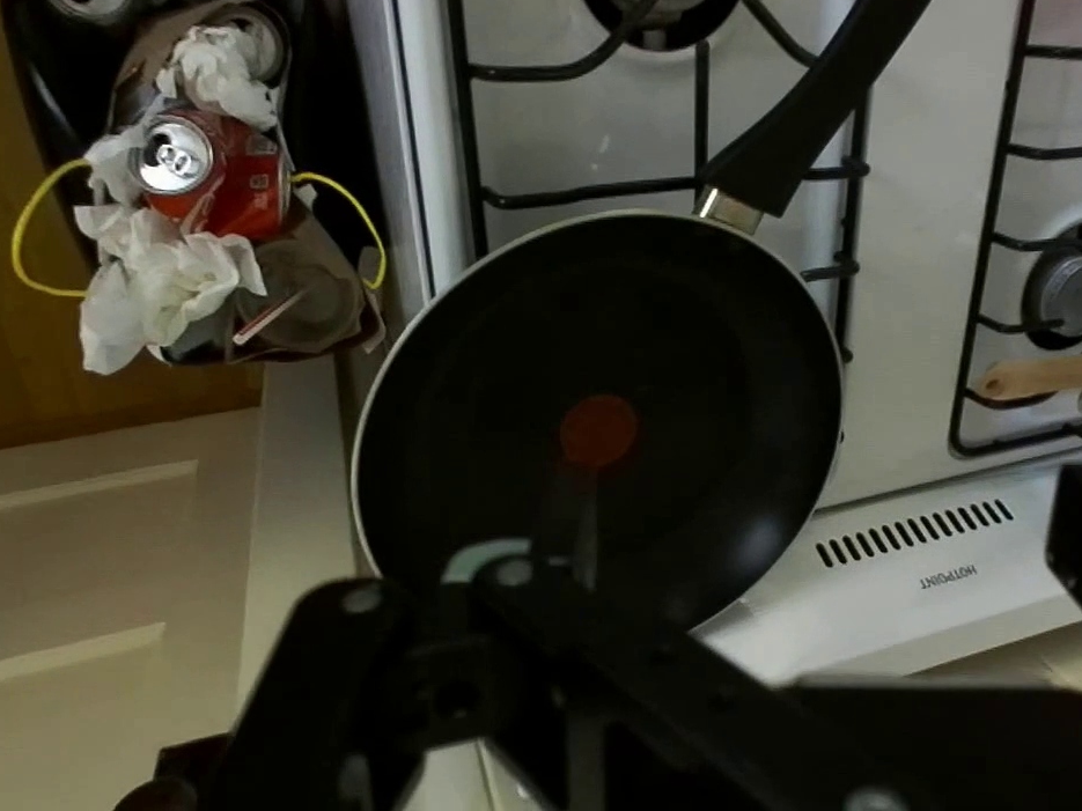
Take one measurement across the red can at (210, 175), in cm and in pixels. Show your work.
Actual size ≈ 8.1 cm
Edge pixels: (202, 229), (221, 115)
Size in pixels = √((221 − 202)² + (229 − 115)²) = 116 px
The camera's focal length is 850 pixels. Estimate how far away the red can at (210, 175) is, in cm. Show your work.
Depth = focal length × actual size ÷ size in pixels = 850 × 8.1 ÷ 116 = 59.4 cm
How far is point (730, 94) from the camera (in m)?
0.485
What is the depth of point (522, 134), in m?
0.445
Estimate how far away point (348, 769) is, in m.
0.082
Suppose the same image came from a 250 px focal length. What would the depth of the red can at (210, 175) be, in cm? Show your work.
Depth = focal length × actual size ÷ size in pixels = 250 × 8.1 ÷ 116 = 17.5 cm
